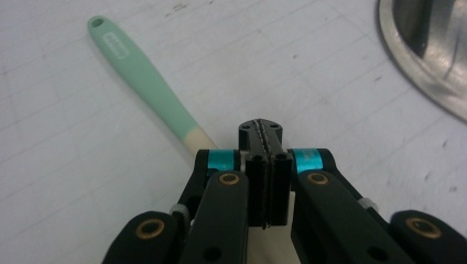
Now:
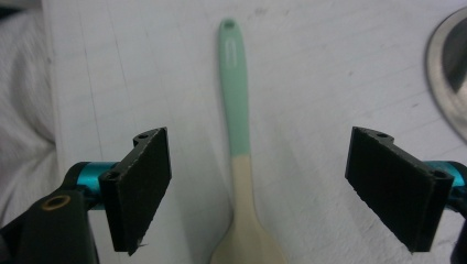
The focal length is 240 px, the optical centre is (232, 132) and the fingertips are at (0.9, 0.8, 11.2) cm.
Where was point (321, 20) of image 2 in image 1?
[250, 4]
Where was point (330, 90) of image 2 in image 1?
[274, 80]
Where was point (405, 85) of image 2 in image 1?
[361, 57]
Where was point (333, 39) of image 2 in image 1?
[268, 22]
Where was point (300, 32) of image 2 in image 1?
[228, 21]
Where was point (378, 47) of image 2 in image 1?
[321, 22]
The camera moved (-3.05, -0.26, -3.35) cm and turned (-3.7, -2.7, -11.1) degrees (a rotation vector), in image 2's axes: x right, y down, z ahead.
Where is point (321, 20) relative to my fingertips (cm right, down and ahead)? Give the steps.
Match in image 1: (250, 4)
Lens distortion: small
Corrected for the turn = (250, 4) rotated by (3.7, 2.7, 11.1) degrees = (289, -10)
Parallax in x = 289 − 321 = -32 px
Pixels from centre = 289 − 232 = 57 px
Depth = (focal length × move right − pixels from centre × move ahead) / parallax = (240 × (-3.05) − 57 × (-3.35)) / (-32) = (-732 − (-190.95)) / (-32) = -541.05 / (-32) = 16.9 cm
Right of the camera = (x − centre x) × depth / focal length = (321 − 232) × 16.9 / 240 = 6.3 cm
Down from the camera = (y − centre y) × depth / focal length = (20 − 132) × 16.9 / 240 = -7.9 cm
Offset = (right, down, depth) − fingertips = (6.3, -7.9, 16.9) − (0.9, 0.8, 11.2) = (5.4, -8.7, 5.7) cm
Would closing now pinch that exact spot? no
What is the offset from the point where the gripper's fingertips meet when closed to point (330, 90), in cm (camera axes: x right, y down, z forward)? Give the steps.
Match in image 1: (274, 80)
Lens distortion: small
Corrected for the turn = (274, 80) rotated by (3.7, 2.7, 11.1) degrees = (297, 73)
Parallax in x = 297 − 330 = -33 px
Pixels from centre = 297 − 232 = 65 px
Depth = (focal length × move right − pixels from centre × move ahead) / parallax = (240 × (-3.05) − 65 × (-3.35)) / (-33) = (-732 − (-217.75)) / (-33) = -514.25 / (-33) = 15.6 cm
Right of the camera = (x − centre x) × depth / focal length = (330 − 232) × 15.6 / 240 = 6.4 cm
Down from the camera = (y − centre y) × depth / focal length = (90 − 132) × 15.6 / 240 = -2.7 cm
Offset = (right, down, depth) − fingertips = (6.4, -2.7, 15.6) − (0.9, 0.8, 11.2) = (5.5, -3.5, 4.4) cm
Would closing now pinch that exact spot? no
